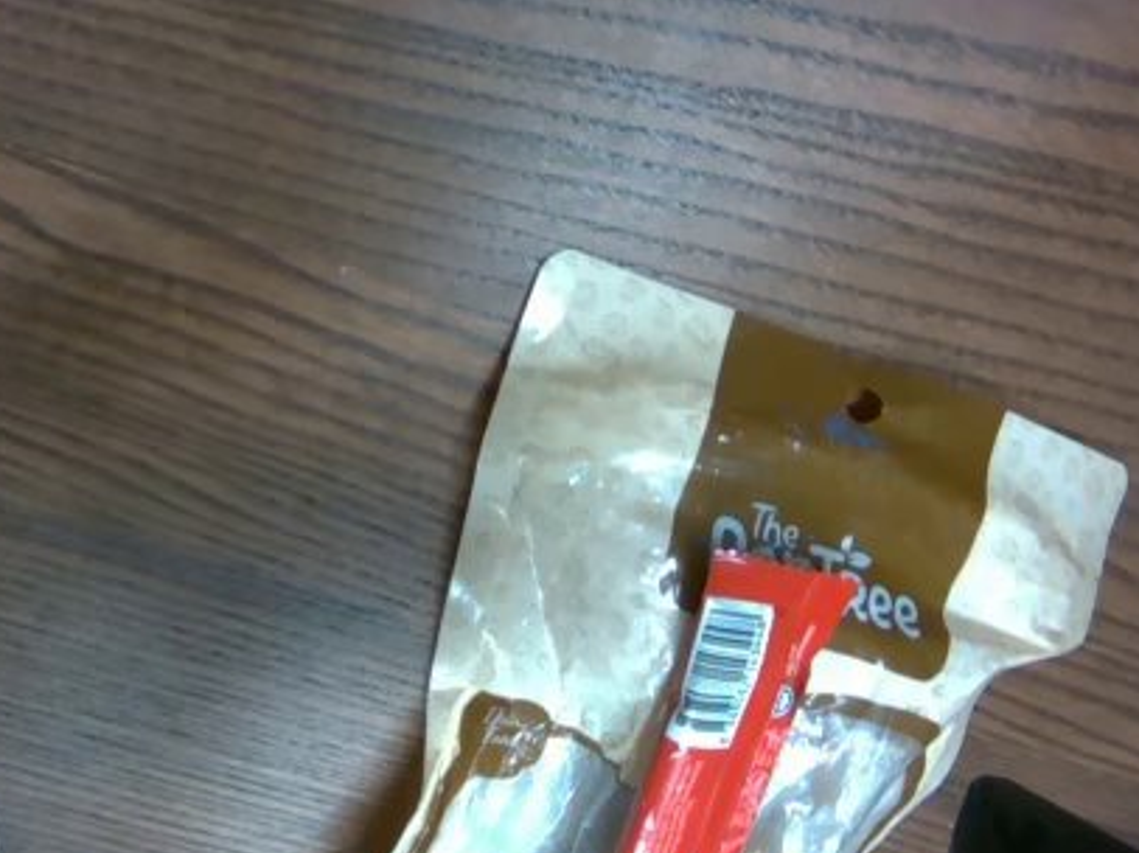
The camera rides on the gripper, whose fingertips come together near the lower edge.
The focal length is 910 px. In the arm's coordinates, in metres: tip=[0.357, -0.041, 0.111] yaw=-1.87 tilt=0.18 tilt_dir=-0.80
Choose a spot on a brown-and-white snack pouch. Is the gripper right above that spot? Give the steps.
Brown-and-white snack pouch: pixel (694, 430)
Where the gripper would land: (410, 497)
Offset right in the picture ~ 0.061 m
Offset up in the picture ~ 0.018 m
Picture right, in the arm's axes = (cos(yaw), sin(yaw)) = (cos(-1.87), sin(-1.87)) = (-0.295, -0.956)
Picture up, in the arm's axes = (-sin(yaw), cos(yaw)) = (0.956, -0.295)
Move = offset right * picture right + offset up * picture up = 0.061 * (-0.295, -0.956) + 0.018 * (0.956, -0.295) = (-0.001, -0.064) m
Target = tip + move = (0.357, -0.041) + (-0.001, -0.064) = (0.356, -0.105) m
Distance to move = sqrt((-0.001)**2 + (-0.064)**2) = 0.064 m
Lined up (within 0.02 m)? 0.064 >= 0.02, so no
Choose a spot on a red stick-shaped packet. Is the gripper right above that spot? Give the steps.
Red stick-shaped packet: pixel (775, 604)
Where the gripper would land: (410, 497)
Offset right in the picture ~ 0.076 m
Offset up in the picture ~ -0.014 m
Picture right, in the arm's axes = (cos(yaw), sin(yaw)) = (cos(-1.87), sin(-1.87)) = (-0.295, -0.956)
Picture up, in the arm's axes = (-sin(yaw), cos(yaw)) = (0.956, -0.295)
Move = offset right * picture right + offset up * picture up = 0.076 * (-0.295, -0.956) + (-0.014) * (0.956, -0.295) = (-0.036, -0.069) m
Target = tip + move = (0.357, -0.041) + (-0.036, -0.069) = (0.321, -0.110) m
Distance to move = sqrt((-0.036)**2 + (-0.069)**2) = 0.078 m
Lined up (within 0.02 m)? 0.078 >= 0.02, so no
